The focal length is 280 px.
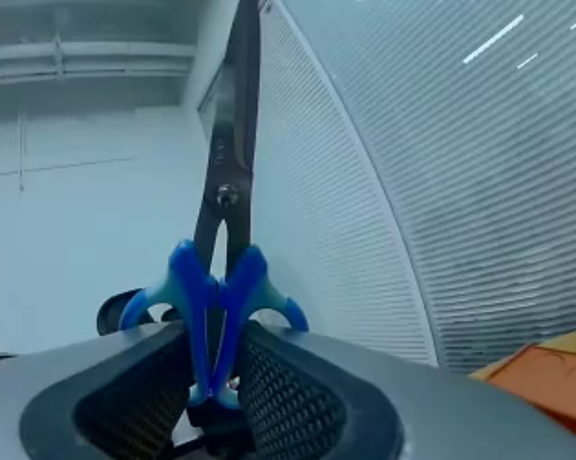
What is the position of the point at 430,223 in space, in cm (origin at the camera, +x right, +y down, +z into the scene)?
(44.1, -1.1, 85.5)

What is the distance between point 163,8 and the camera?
5.198ft

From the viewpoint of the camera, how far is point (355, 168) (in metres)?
1.004

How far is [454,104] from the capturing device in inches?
27.45

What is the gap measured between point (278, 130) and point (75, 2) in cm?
181.5

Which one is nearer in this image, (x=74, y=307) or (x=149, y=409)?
(x=149, y=409)

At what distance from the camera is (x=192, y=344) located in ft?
0.324

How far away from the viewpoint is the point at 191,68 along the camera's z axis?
172.3 centimetres

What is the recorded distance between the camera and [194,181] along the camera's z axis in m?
1.872

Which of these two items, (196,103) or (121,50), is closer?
(121,50)

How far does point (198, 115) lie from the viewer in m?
1.813

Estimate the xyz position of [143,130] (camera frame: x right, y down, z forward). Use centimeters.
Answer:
(-105.0, -73.3, 175.7)

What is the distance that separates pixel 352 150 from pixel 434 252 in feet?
1.444

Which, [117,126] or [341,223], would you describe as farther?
[117,126]

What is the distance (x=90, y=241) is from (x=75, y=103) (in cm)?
109.8

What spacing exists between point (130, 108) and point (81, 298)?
1438 millimetres

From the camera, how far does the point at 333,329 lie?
129.1cm

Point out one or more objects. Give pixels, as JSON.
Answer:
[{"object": "scissors", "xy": [218, 269]}]
